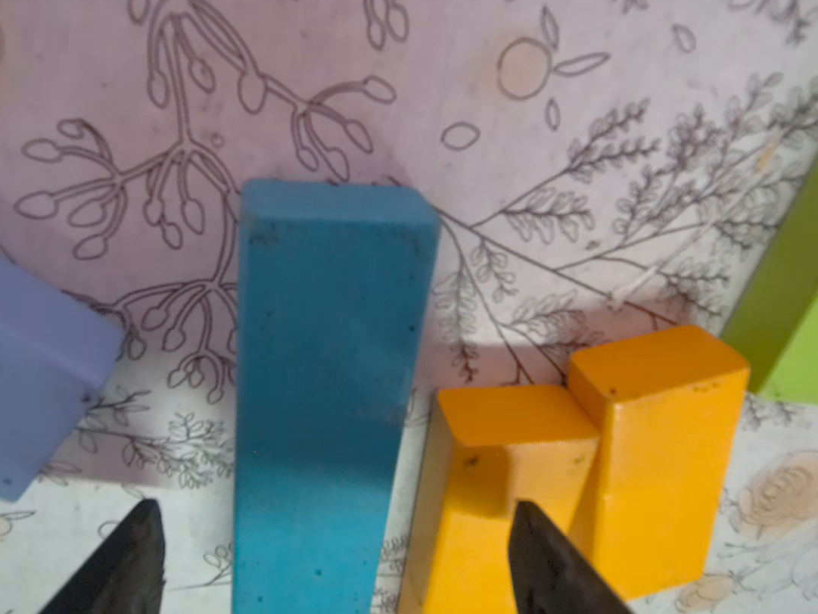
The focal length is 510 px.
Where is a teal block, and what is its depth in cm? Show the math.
Pixel: (324, 375)
Edge pixels: (236, 408), (407, 417)
Size in pixels = √((407 − 236)² + (417 − 408)²) = 171 px
True size ≈ 2.8 cm
Distance from the camera = focal length × true size / size in pixels = 510 × 2.8 / 171 = 8.4 cm
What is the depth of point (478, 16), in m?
0.07
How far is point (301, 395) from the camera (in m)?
0.08
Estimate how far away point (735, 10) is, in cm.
8.0
